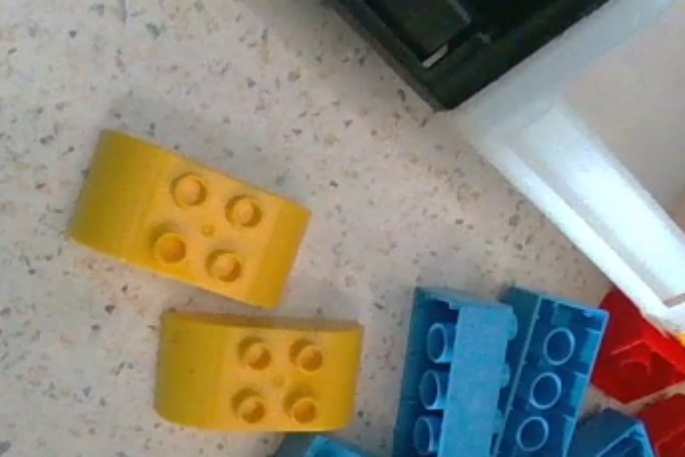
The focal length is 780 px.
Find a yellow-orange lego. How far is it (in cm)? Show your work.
Position in the image: (160, 212)
Endpoints: (86, 183), (293, 261)
Apparent size = √((293 - 86)² + (261 - 183)²) = 221 px
Real size ≈ 6.0 cm
Distance from the camera = focal length × real size / apparent size = 780 × 6.0 / 221 = 21.2 cm
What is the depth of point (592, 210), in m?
0.249
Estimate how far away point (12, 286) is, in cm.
21.2
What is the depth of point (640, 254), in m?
0.259
